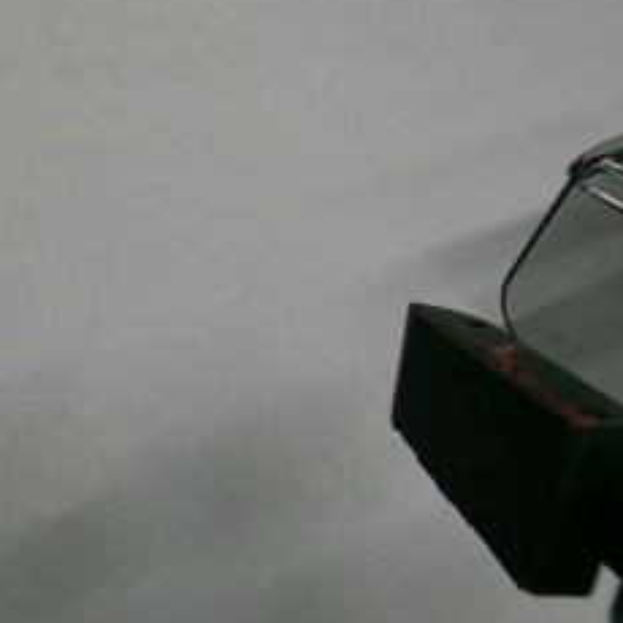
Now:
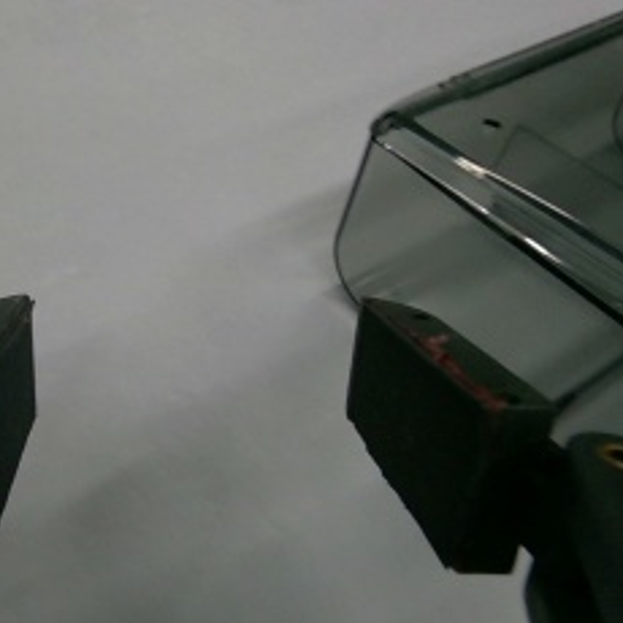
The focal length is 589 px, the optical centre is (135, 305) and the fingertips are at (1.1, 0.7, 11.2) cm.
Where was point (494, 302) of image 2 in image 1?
out of view
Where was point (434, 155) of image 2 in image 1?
out of view
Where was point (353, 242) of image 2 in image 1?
[526, 282]
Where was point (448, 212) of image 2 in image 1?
out of view
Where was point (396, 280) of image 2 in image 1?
[569, 321]
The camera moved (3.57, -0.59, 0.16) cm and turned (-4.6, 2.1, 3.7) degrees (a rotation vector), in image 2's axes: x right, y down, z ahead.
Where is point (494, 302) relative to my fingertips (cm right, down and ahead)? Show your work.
Same point in image 1: out of view, so can't triangulate
Depth by eye ≈ 11.5 cm
Right of the camera = (x − centre x) × depth / focal length = (494 − 135) × 11.5 / 589 = 7.0 cm
Down from the camera = (y − centre y) × depth / focal length = (302 − 305) × 11.5 / 589 = -0.1 cm
From the fingertips = (right, down, depth) − fingertips = (7.0, -0.1, 11.5) − (1.1, 0.7, 11.2) = (5.9, -0.8, 0.3) cm
Between the fingers? no
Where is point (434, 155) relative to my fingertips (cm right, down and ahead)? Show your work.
Same point in image 1: out of view, so can't triangulate
Depth by eye ≈ 11.9 cm
Right of the camera = (x − centre x) × depth / focal length = (434 − 135) × 11.9 / 589 = 6.0 cm
Down from the camera = (y − centre y) × depth / focal length = (155 − 305) × 11.9 / 589 = -3.0 cm
From the fingertips = (right, down, depth) − fingertips = (6.0, -3.0, 11.9) − (1.1, 0.7, 11.2) = (4.9, -3.7, 0.7) cm
Between the fingers? no
